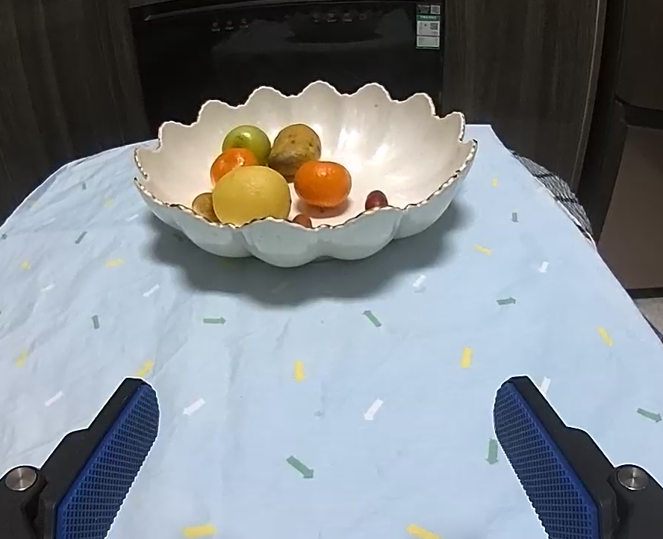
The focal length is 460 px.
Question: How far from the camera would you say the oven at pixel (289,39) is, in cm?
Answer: 76.8 centimeters.

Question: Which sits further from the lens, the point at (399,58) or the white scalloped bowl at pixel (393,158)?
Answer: The point at (399,58).

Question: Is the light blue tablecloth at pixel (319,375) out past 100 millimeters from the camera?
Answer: Yes.

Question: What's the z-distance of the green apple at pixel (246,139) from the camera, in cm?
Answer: 42.0 centimeters.

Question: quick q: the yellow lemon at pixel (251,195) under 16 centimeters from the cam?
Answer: No.

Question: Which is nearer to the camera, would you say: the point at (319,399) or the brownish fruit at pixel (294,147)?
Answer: The point at (319,399).

